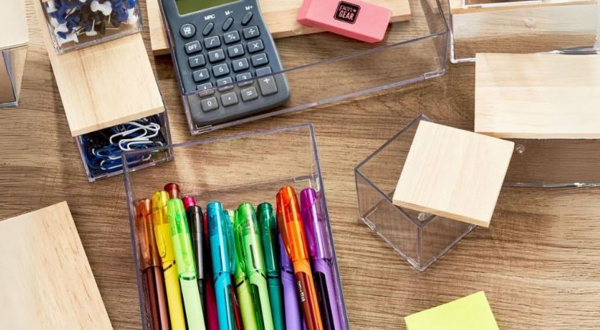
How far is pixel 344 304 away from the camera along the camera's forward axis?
2.84ft

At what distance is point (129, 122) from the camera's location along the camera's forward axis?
92cm

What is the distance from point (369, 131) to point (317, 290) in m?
0.19

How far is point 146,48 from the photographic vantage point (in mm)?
974

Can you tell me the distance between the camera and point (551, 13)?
962 mm

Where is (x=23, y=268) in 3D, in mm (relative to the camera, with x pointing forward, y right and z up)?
(882, -265, -99)

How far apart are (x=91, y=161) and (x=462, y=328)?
15.8 inches

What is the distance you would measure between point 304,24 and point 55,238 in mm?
339

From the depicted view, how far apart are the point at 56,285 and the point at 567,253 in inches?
19.4

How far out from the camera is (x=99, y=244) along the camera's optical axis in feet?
3.00

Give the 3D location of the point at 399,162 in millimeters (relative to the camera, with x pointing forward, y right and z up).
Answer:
(902, 97, 2)

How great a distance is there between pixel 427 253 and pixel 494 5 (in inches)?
10.8

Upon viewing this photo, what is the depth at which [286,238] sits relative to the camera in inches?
33.5

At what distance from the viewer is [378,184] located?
2.96 feet

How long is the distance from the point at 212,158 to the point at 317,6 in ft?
0.65

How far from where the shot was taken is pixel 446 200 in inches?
32.7

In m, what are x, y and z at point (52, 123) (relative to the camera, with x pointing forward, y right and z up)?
(0.97, -0.26, 0.04)

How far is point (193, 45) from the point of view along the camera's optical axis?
95 centimetres
